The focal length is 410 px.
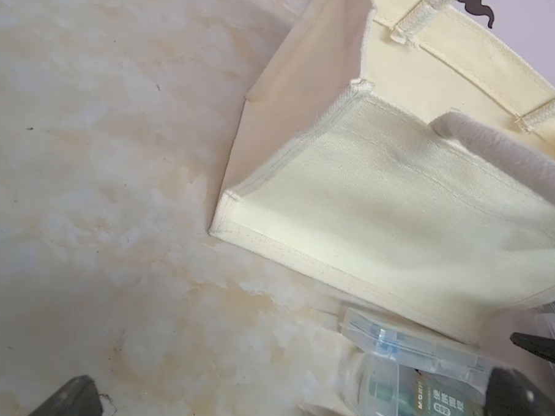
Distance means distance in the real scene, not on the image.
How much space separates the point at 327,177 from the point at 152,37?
195mm

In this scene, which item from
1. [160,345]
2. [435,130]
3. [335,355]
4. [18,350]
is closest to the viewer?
[435,130]

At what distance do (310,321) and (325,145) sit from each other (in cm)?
12.5

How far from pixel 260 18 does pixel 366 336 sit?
0.292m

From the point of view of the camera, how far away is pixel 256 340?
0.251m

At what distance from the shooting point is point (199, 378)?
228 mm

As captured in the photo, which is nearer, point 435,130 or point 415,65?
point 435,130

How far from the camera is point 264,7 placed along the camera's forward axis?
404 millimetres

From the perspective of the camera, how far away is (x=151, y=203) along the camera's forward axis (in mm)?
257

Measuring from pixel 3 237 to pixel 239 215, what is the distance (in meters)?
0.124

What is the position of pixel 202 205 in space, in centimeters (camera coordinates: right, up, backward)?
(-4.9, 0.3, -27.3)

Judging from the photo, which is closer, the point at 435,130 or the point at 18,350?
the point at 435,130

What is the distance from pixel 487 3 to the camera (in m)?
0.561

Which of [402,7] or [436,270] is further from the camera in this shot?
[436,270]

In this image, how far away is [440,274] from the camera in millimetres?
277

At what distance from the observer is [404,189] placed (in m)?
0.209

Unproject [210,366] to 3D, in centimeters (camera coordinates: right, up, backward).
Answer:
(-3.6, -7.9, -23.3)

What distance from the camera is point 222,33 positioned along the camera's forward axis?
0.357 metres

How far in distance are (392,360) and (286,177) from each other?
138mm

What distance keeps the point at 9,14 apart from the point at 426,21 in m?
0.267

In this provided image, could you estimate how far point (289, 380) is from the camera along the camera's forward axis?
250 mm

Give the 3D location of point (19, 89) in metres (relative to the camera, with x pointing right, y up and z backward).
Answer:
(-0.156, 0.068, -0.249)

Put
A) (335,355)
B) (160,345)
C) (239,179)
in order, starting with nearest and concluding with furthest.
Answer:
(160,345) → (239,179) → (335,355)
